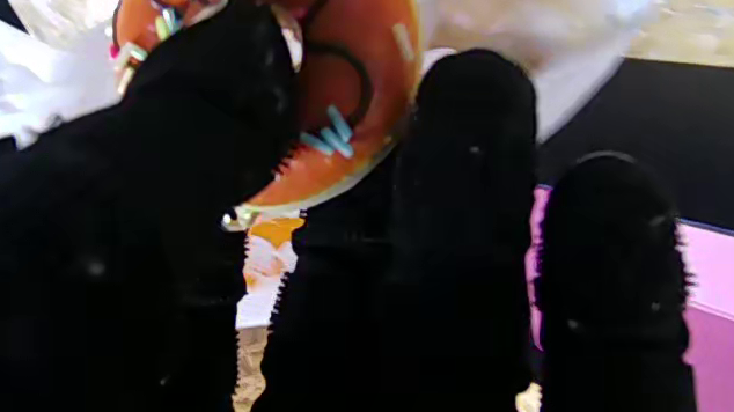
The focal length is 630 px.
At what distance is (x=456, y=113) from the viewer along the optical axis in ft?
0.321

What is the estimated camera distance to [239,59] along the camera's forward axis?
0.080 metres

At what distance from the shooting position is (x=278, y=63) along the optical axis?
0.085 metres

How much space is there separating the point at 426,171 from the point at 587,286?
0.099ft

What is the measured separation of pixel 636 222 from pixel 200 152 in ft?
0.210

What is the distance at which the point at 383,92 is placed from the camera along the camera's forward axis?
104 millimetres

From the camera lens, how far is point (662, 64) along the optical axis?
9.96 inches

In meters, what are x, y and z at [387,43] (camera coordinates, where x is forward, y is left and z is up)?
(0.102, -0.003, 0.025)

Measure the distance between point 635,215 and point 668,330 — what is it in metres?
0.019

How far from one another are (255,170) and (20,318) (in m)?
0.037

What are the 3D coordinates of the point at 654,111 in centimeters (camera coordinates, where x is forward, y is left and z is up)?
(23.9, -9.7, 3.2)

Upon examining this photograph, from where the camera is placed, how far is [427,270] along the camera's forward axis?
0.097 metres

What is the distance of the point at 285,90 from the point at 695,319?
0.286 metres

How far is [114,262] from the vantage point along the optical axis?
0.185 ft

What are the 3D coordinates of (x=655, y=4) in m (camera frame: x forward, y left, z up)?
(0.241, -0.098, 0.070)

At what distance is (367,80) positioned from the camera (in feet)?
0.336

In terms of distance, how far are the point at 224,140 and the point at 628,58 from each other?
0.224 m

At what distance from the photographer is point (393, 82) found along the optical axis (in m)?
0.104
